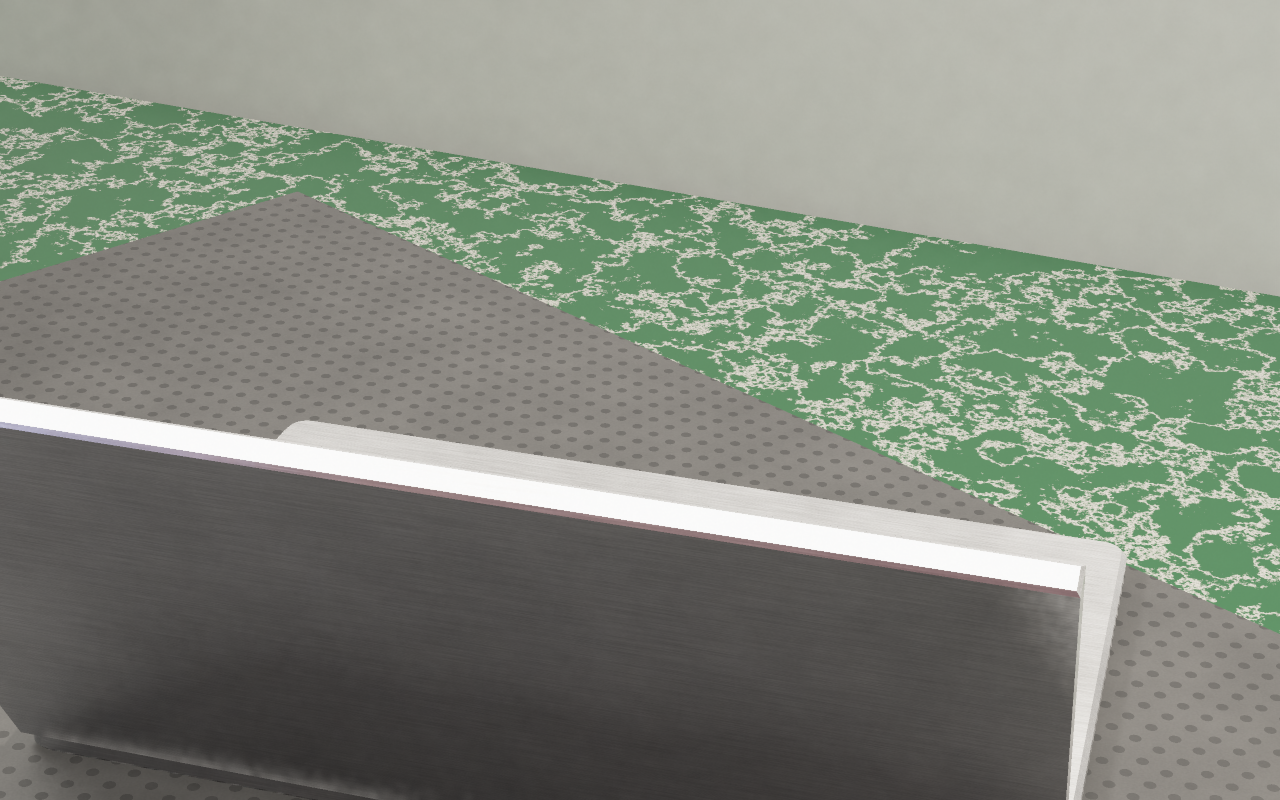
What is the distance between the camera and point <1058, 524> in cm?
251 cm

From this vantage point, how far off is the laptop seen at <525, 624> in cm?
59 cm

Can you tell if point <742, 576> is closer to the camera than point <136, 262>?
yes

Estimate the distance that separates point <1058, 524> and the laptop seen at <525, 624>. (Unit: cm)
197 cm

If you measured straight from point <70, 506> to point <485, 712> with a ruler, what would you get in cm?
12 cm

From the camera, how far is point <185, 680> in cm?
68 cm

Is point <536, 734> more distant from the camera than 120 cm?
no

Could you estimate how far point <70, 506> is from the camera in cm?
60 cm

